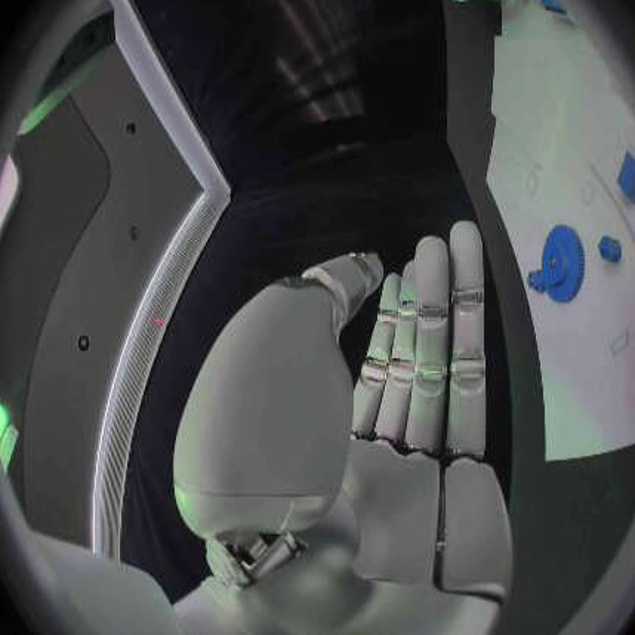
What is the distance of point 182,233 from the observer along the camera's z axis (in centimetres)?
132.6

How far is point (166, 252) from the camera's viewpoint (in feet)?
4.09

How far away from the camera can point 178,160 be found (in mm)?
1307

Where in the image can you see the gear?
(560,262)

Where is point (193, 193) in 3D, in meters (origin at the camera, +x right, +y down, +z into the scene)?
(-1.072, -0.846, 1.416)

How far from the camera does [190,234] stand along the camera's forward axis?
136.8 cm

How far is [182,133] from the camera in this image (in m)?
1.32

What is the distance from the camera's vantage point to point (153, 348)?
1105mm

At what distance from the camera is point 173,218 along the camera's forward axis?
4.257 feet

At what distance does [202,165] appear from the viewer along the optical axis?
1.46 metres
